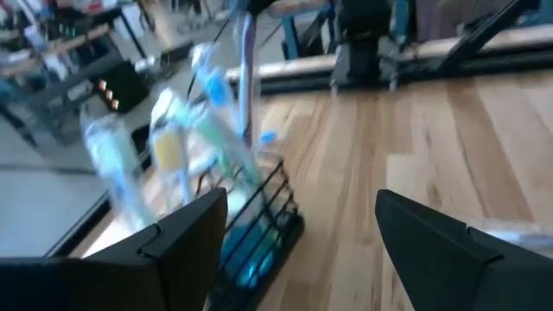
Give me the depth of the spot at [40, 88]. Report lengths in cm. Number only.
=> 266.1
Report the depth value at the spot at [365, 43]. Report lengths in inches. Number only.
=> 19.5
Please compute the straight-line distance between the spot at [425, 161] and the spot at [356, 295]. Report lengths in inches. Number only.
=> 7.6
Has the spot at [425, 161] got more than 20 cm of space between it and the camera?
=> Yep.
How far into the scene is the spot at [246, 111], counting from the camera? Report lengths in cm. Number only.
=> 22.7
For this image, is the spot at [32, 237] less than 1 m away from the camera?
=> Nope.
